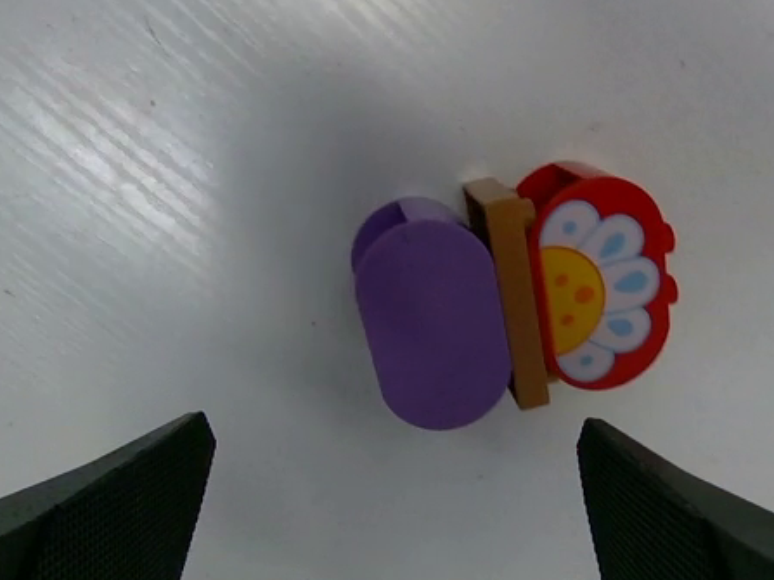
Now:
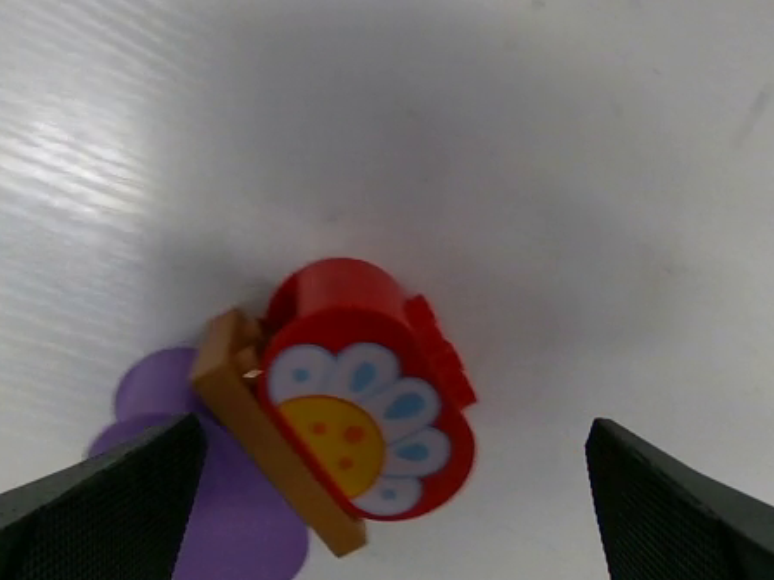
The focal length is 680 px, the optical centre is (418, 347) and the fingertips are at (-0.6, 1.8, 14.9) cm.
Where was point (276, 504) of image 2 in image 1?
[499, 342]
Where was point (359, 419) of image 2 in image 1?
[594, 282]
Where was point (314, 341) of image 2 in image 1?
[591, 201]
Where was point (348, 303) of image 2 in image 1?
[625, 179]
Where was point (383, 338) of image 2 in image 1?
[641, 217]
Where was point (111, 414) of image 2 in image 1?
[352, 254]
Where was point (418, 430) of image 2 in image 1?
[632, 307]
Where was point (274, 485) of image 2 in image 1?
[505, 323]
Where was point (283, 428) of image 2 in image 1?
[535, 271]
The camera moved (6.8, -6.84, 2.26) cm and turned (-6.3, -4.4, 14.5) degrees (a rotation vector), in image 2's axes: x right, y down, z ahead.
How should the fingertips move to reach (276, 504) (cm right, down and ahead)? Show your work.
Match in image 1: (499, 342)
Lens distortion: small
Without the rotation = (499, 342) rotated by (6.3, 4.4, -14.5) degrees = (539, 240)
Disparity in y = 240 - 504 = -264 px
Pixels from centre = 240 - 347 = -107 px
Depth = (focal length * move down - pixels from centre * move ahead) / disparity = (680 * (-6.84) - (-107) * 2.26) / (-264) = (-4651.2 - (-241.82)) / (-264) = -4409.38 / (-264) = 16.7 cm
Right of the camera = (x - centre x) * depth / focal length = (276 - 418) * 16.7 / 680 = -3.5 cm
Down from the camera = (y - centre y) * depth / focal length = (504 - 347) * 16.7 / 680 = 3.9 cm
Offset = (right, down, depth) - fingertips = (-3.5, 3.9, 16.7) - (-0.6, 1.8, 14.9) = (-2.9, 2.1, 1.8) cm
Would the fingertips close on that exact spot? no
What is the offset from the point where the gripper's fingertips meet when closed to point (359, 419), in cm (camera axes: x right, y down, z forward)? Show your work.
Match in image 1: (594, 282)
Lens distortion: small
Without the rotation = (594, 282) rotated by (6.3, 4.4, -14.5) degrees = (622, 153)
Disparity in y = 153 - 419 = -266 px
Pixels from centre = 153 - 347 = -194 px
Depth = (focal length * move down - pixels from centre * move ahead) / disparity = (680 * (-6.84) - (-194) * 2.26) / (-266) = (-4651.2 - (-438.44)) / (-266) = -4212.76 / (-266) = 15.8 cm
Right of the camera = (x - centre x) * depth / focal length = (359 - 418) * 15.8 / 680 = -1.4 cm
Down from the camera = (y - centre y) * depth / focal length = (419 - 347) * 15.8 / 680 = 1.7 cm
Offset = (right, down, depth) - fingertips = (-1.4, 1.7, 15.8) - (-0.6, 1.8, 14.9) = (-0.8, -0.1, 0.9) cm
Would the fingertips close on that exact spot? maybe
